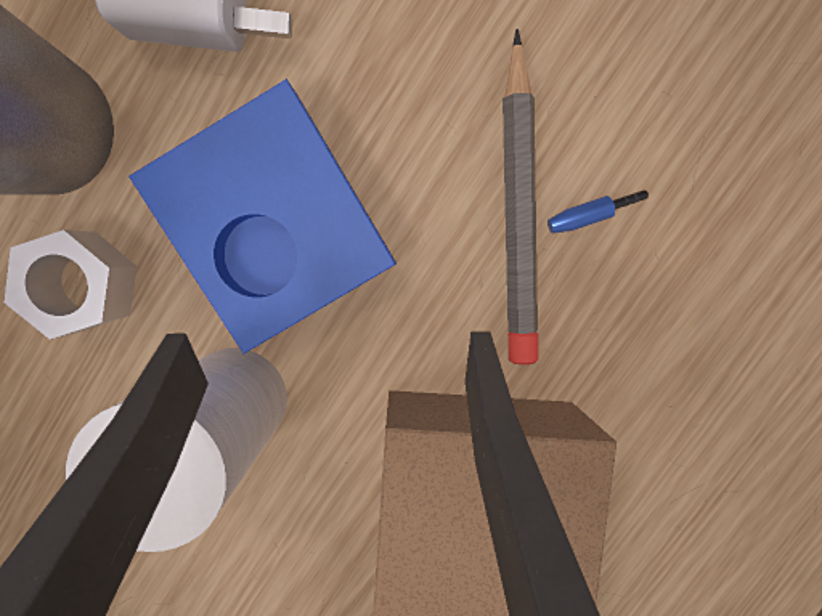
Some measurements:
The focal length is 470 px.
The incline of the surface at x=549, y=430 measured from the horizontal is 89 degrees.
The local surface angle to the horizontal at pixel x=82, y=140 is 83 degrees.
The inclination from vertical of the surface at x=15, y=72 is 7 degrees.
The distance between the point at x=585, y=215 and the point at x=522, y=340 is 4.9 centimeters.
